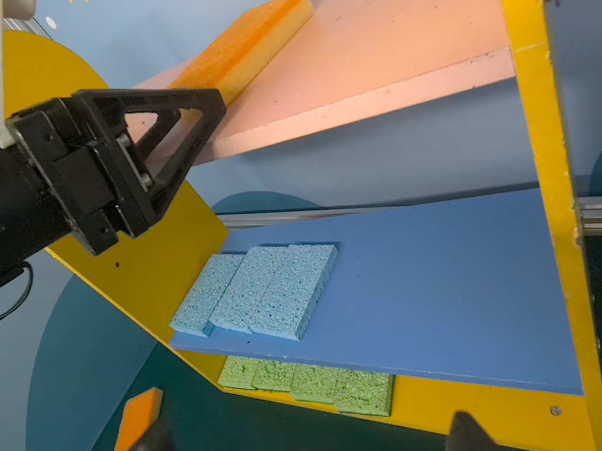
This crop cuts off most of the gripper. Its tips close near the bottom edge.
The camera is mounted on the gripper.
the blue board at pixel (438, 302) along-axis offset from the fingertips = 25.0 centimeters
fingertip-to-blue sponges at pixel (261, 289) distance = 42.9 centimeters
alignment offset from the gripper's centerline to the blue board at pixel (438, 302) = right: 13.6 centimeters / down: 16.6 centimeters
